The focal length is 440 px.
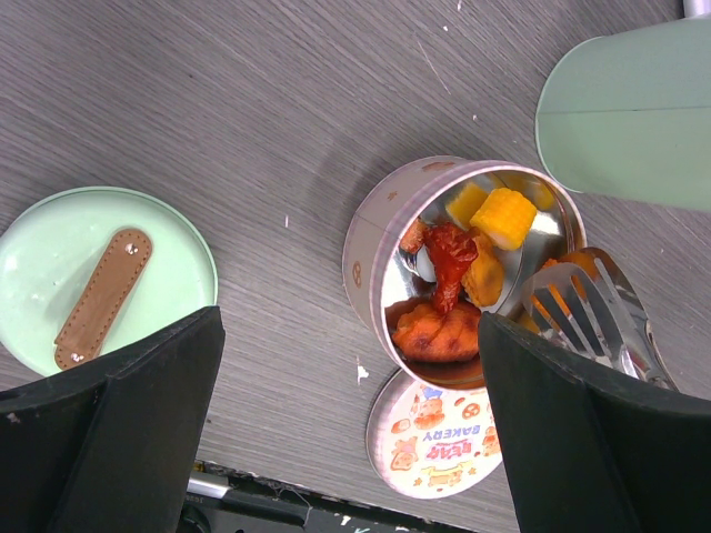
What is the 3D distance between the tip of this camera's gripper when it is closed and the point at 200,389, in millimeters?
52

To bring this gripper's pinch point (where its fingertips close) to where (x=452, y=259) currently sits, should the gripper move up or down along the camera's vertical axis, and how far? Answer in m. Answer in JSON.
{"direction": "up", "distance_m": 0.022}

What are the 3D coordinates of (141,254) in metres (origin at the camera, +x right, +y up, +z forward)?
(-0.105, 0.007, 0.212)

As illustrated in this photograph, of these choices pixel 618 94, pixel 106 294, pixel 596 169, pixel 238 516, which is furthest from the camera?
pixel 238 516

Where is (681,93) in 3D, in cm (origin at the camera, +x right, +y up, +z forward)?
(15.7, 8.4, 20.7)

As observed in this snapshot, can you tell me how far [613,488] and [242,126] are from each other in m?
0.225

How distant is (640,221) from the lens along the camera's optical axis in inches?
13.86

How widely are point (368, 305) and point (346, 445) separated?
0.455 feet

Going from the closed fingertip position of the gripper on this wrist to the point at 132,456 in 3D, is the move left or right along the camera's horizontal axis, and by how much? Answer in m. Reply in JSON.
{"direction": "left", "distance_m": 0.043}

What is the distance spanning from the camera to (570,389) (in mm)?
86

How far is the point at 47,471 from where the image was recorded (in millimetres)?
64

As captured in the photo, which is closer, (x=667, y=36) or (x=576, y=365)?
(x=576, y=365)

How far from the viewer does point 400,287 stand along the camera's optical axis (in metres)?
0.282

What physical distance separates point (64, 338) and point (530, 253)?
0.275 m

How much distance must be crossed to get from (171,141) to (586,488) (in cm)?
22.9

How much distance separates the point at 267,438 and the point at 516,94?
11.16 inches

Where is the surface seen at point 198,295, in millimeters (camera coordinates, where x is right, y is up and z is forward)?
(-85, -15, 235)

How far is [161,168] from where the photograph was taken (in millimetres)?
228

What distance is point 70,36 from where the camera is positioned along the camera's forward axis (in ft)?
0.657

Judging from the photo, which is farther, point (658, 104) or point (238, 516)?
point (238, 516)

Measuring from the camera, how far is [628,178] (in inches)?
9.98

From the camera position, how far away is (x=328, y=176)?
0.258 metres

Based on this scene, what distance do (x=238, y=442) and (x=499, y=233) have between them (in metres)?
0.219

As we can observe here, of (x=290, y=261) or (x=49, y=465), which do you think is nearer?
(x=49, y=465)

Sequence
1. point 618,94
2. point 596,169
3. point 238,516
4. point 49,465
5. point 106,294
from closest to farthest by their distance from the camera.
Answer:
1. point 49,465
2. point 106,294
3. point 618,94
4. point 596,169
5. point 238,516

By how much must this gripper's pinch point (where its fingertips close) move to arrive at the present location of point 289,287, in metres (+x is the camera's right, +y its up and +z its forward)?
(-0.039, 0.005, 0.121)

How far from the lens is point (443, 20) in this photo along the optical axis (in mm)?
253
